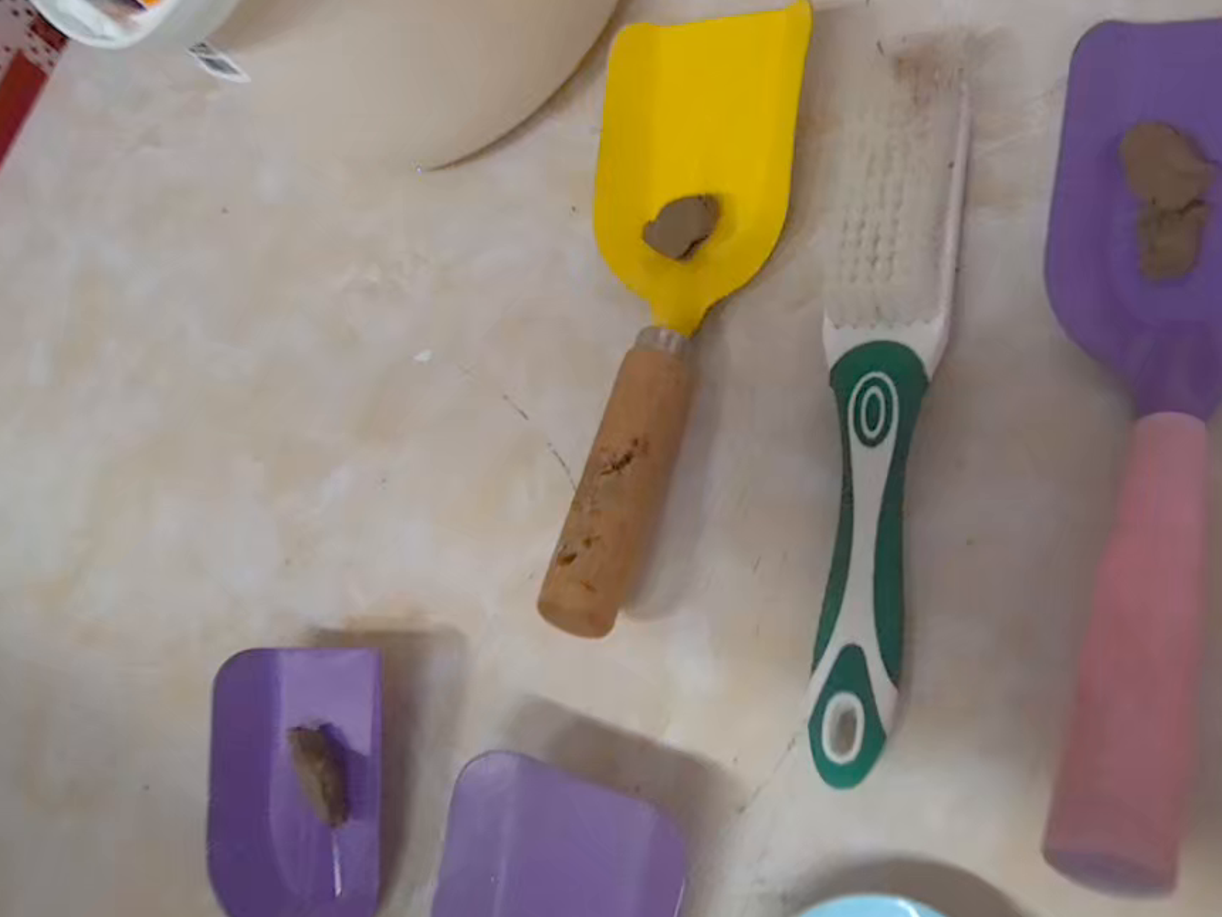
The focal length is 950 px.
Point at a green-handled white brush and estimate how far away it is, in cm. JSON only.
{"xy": [910, 101], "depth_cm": 28.9}
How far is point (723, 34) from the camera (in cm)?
30.5
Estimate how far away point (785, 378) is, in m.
0.284
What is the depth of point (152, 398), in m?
0.397
